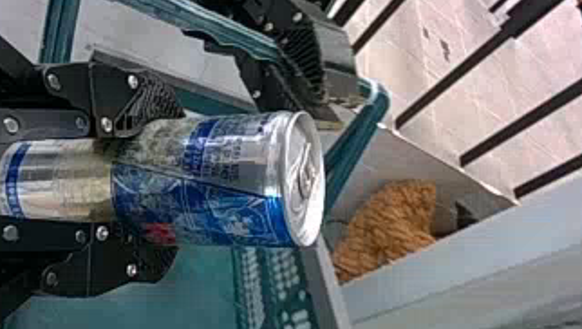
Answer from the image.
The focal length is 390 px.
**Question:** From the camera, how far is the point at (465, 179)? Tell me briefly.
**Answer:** It's roughly 1270 millimetres from the lens.

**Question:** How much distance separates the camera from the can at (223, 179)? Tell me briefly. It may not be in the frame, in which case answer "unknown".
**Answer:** It's about 135 millimetres away.

